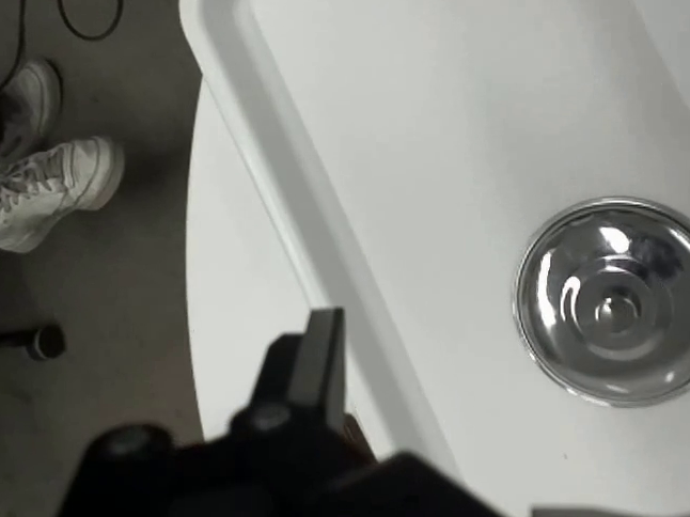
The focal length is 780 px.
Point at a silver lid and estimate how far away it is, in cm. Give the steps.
Location: (622, 284)
Edges: (560, 383), (686, 221)
Apparent span = √((686 - 560)² + (383 - 221)²) = 205 px
True span ≈ 9.4 cm
Depth = focal length × true span / apparent span = 780 × 9.4 / 205 = 35.8 cm
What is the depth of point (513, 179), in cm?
35.9
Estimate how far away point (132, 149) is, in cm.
128.6
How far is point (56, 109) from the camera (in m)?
1.30
